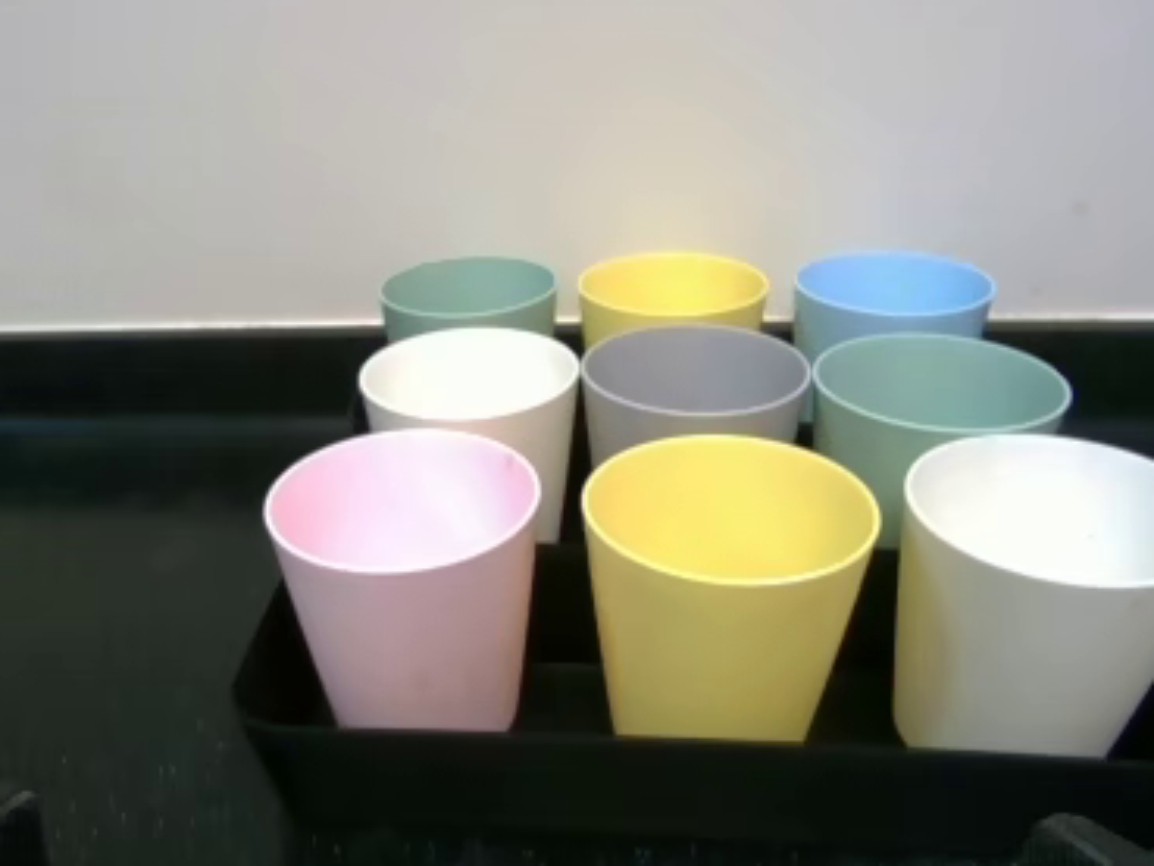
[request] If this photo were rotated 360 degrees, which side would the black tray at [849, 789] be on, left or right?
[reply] Right
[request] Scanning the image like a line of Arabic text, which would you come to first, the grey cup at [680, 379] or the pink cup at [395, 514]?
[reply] The grey cup
